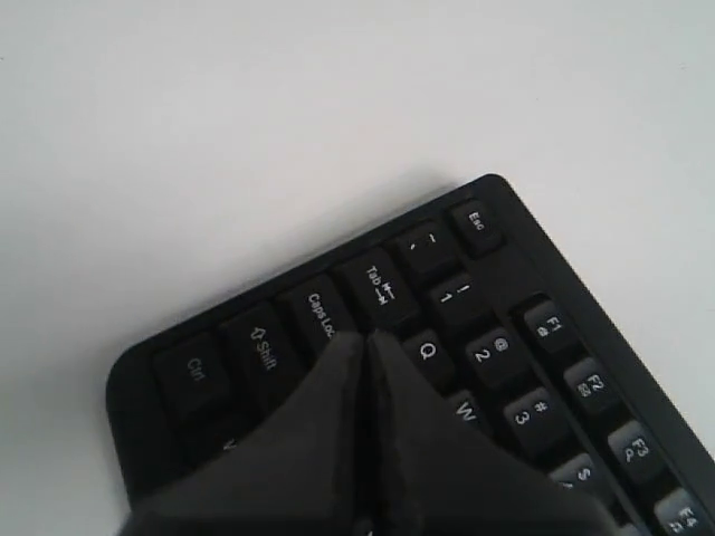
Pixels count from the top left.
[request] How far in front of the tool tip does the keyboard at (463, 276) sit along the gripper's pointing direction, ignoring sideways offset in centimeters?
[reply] 5.2
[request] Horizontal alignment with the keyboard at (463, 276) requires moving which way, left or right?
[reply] right
